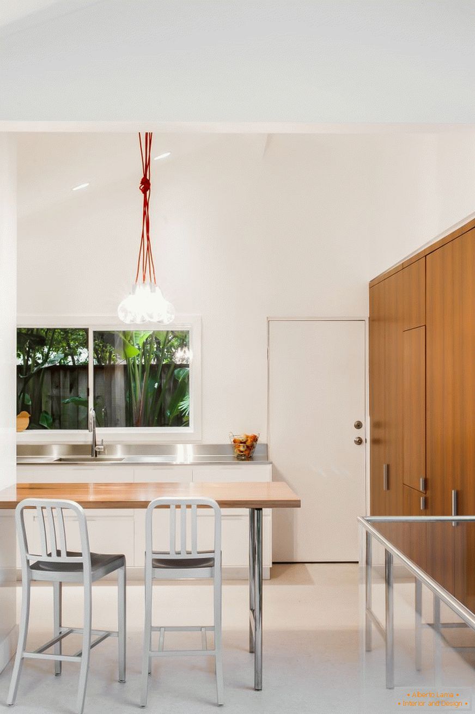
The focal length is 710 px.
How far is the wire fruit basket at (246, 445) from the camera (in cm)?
570.3
